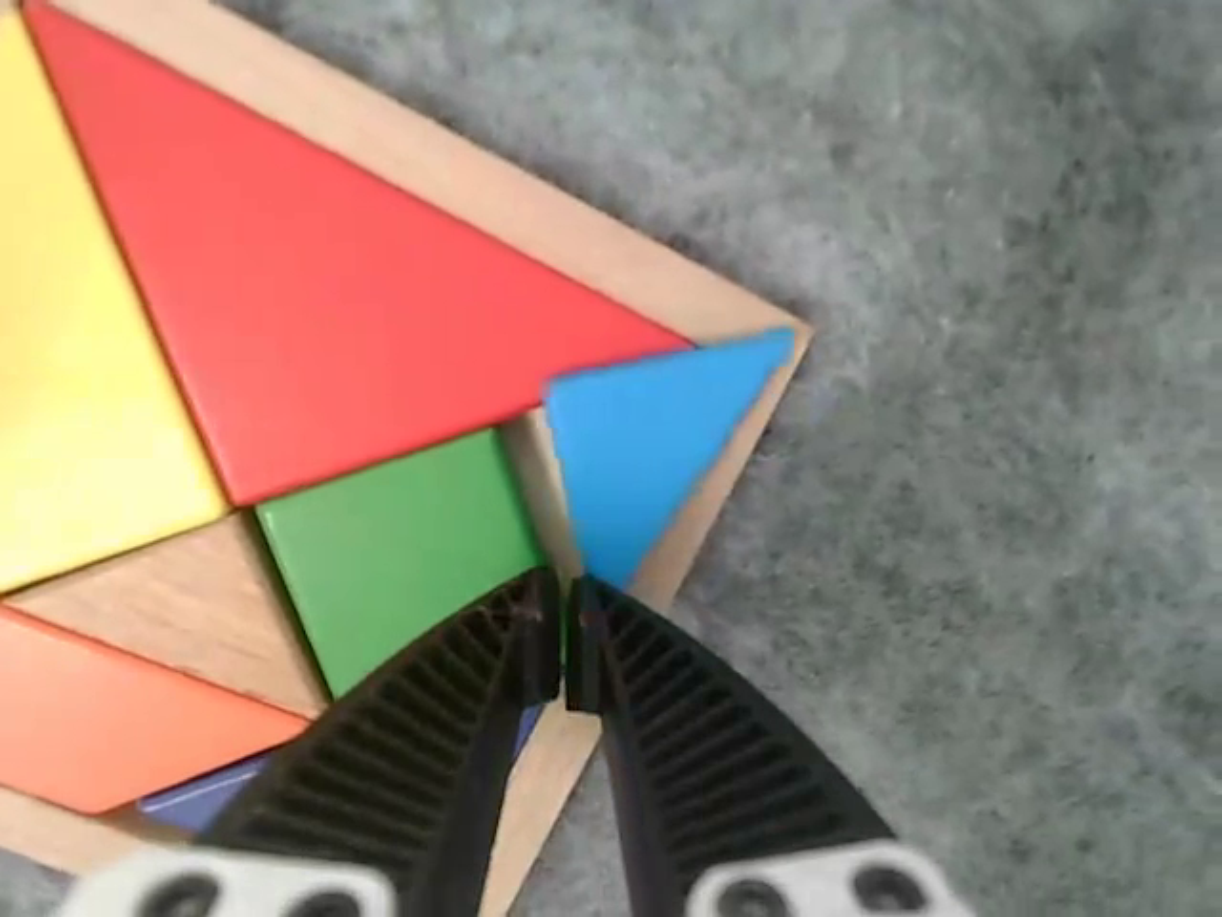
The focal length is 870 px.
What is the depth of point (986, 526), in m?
0.14
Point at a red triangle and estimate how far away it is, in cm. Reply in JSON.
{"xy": [346, 308], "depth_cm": 12.0}
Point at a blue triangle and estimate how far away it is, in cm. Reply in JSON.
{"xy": [650, 440], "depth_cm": 12.6}
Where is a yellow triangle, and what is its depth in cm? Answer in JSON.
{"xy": [86, 423], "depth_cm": 11.9}
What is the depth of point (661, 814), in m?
0.09
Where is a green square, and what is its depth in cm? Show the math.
Position in the image: (392, 545)
Edges: (293, 603), (524, 507)
Size in the image = sqrt((524 - 293)**2 + (603 - 507)**2) = 250 px
Actual size ~ 3.6 cm
Depth = focal length * actual size / size in the image = 870 * 3.6 / 250 = 12.5 cm
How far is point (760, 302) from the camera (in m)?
0.12
